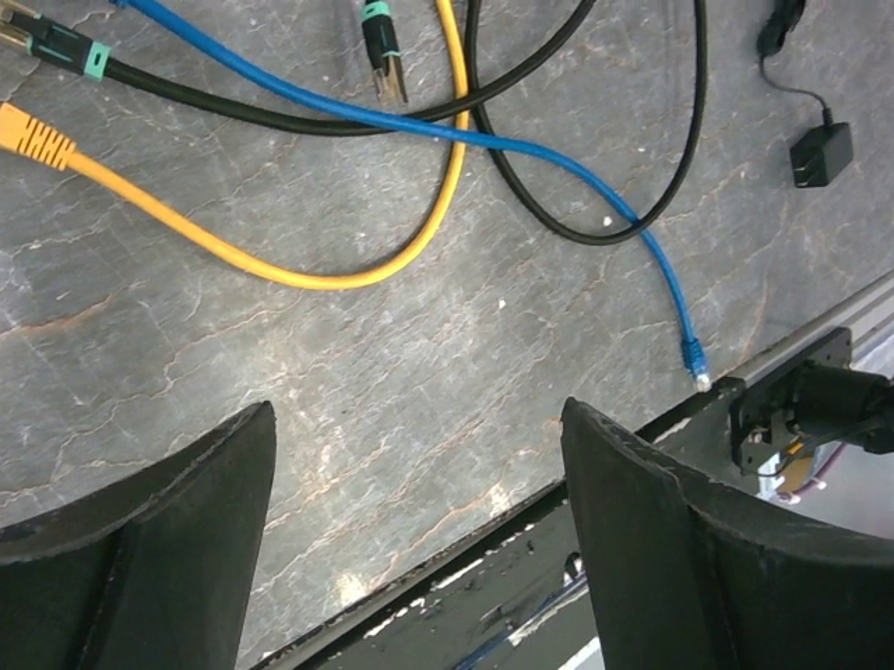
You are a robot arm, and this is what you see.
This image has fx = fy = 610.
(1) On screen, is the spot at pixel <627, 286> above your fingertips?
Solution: yes
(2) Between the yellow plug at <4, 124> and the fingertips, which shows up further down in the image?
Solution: the fingertips
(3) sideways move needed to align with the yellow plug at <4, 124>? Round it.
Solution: left 13 centimetres
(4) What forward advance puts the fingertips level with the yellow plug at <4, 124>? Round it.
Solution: 9 centimetres
